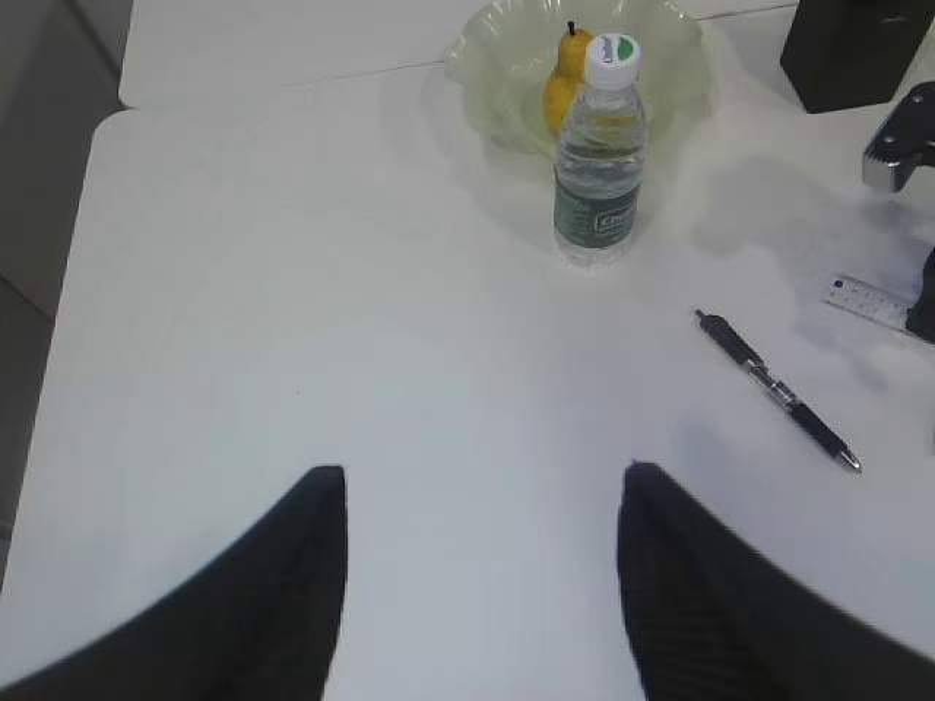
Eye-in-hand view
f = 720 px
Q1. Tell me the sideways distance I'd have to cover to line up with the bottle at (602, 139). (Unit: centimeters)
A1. 8.0 centimeters to the right

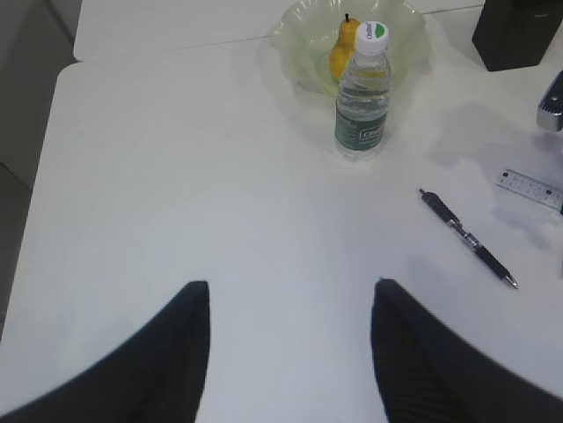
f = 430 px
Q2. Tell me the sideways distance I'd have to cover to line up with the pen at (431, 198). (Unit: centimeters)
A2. 17.1 centimeters to the right

